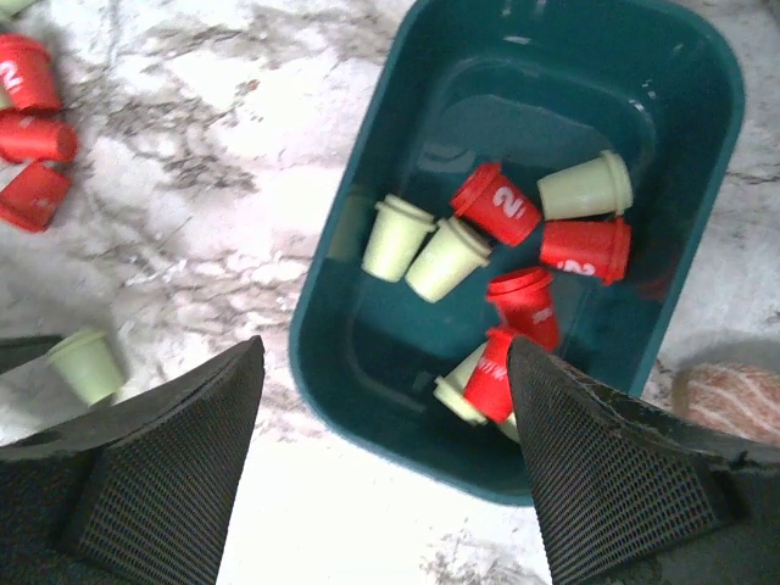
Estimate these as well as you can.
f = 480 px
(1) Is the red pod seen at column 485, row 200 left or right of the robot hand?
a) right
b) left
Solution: a) right
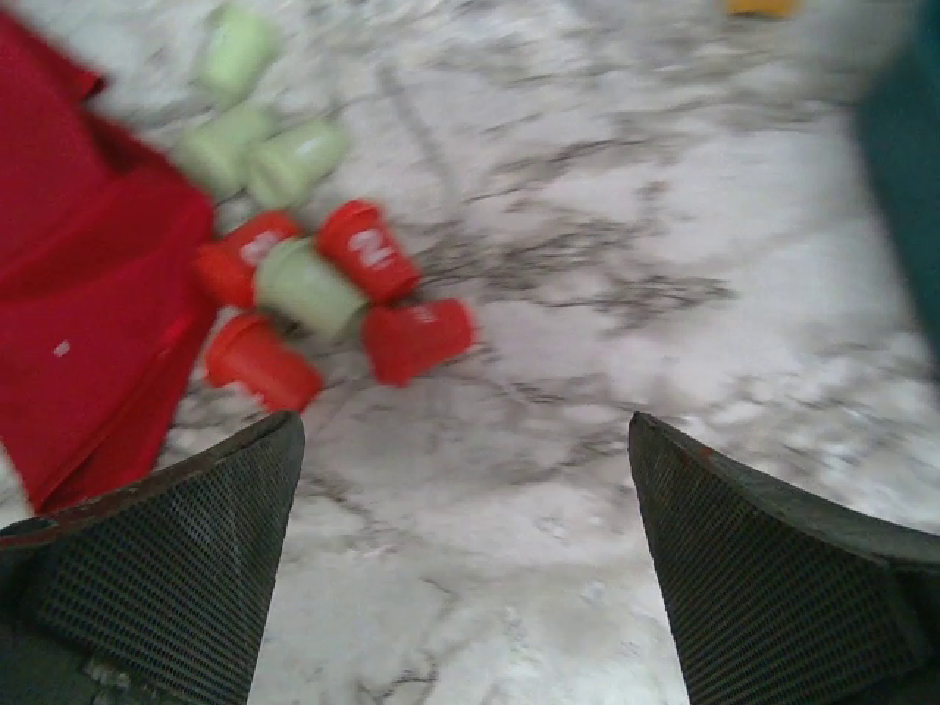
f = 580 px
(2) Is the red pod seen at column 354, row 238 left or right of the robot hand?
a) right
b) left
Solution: b) left
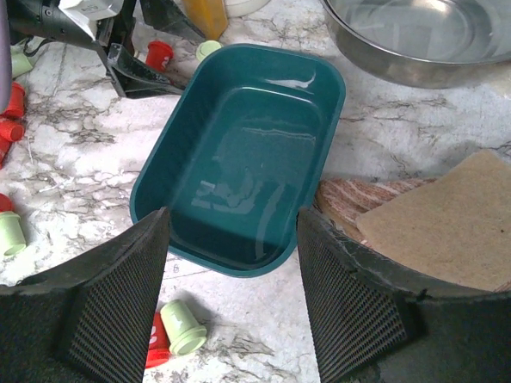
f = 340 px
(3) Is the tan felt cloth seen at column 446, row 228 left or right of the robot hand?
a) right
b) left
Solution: a) right
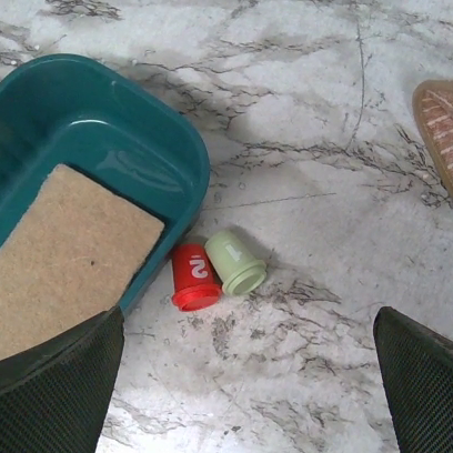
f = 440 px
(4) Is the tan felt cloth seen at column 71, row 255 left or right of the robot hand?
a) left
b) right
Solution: a) left
